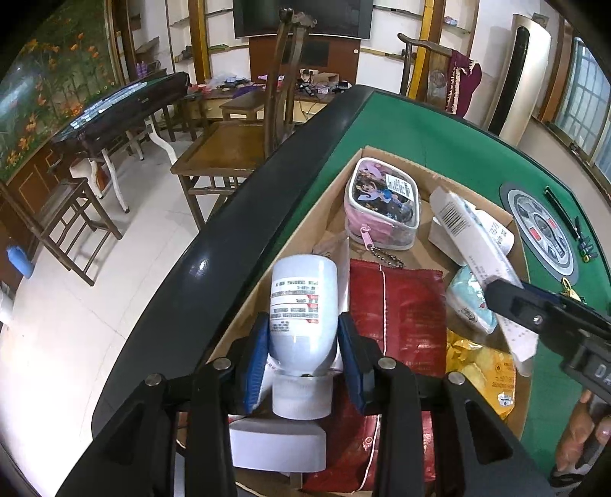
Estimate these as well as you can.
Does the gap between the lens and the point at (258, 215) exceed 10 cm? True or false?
true
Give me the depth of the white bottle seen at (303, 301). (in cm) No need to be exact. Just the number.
10
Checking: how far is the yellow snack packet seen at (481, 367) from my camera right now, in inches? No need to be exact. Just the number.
4
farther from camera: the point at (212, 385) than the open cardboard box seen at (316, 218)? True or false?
false
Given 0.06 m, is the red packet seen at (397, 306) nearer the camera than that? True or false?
false
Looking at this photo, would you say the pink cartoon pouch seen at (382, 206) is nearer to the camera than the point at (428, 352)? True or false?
false
